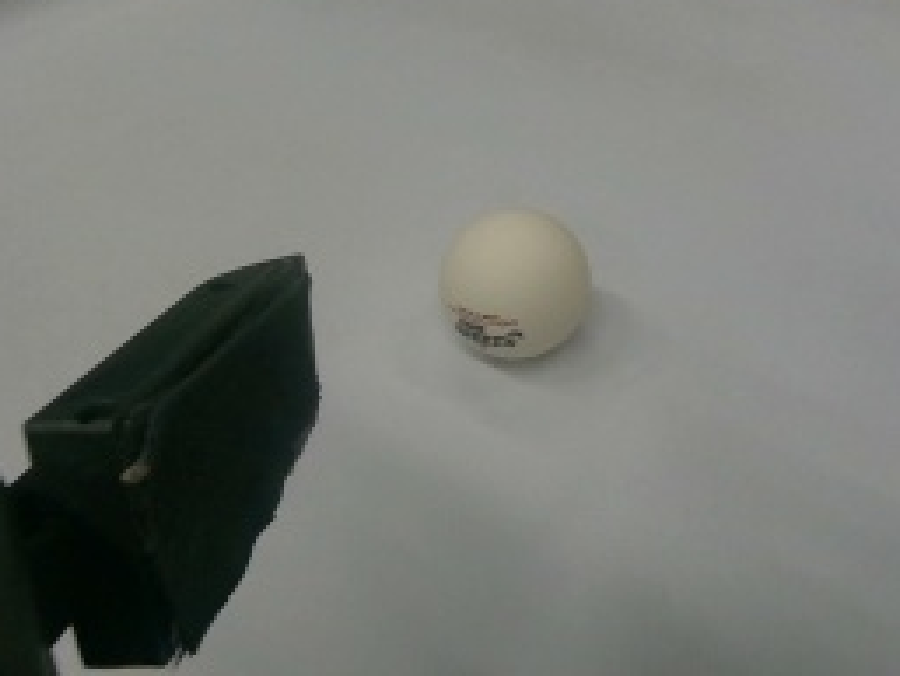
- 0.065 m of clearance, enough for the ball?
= yes
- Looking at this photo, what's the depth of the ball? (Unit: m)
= 0.189
